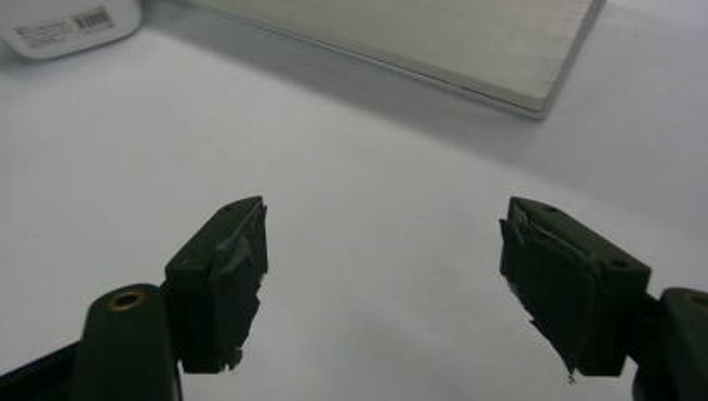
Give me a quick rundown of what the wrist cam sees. The two gripper fingers are open with nothing between them, and their pads look worn and ragged. Beyond them is a pale surface with a flat, straight-edged panel or board at the top and part of a rounded item with a printed label in a corner.
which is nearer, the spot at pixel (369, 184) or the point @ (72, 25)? The spot at pixel (369, 184)
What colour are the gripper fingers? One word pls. Black
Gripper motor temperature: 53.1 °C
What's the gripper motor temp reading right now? The gripper motor is reading 53.1 °C.
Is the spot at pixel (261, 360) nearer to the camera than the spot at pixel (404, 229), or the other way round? The spot at pixel (261, 360)
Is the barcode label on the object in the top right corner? No, the object with the barcode label is in the top left corner.
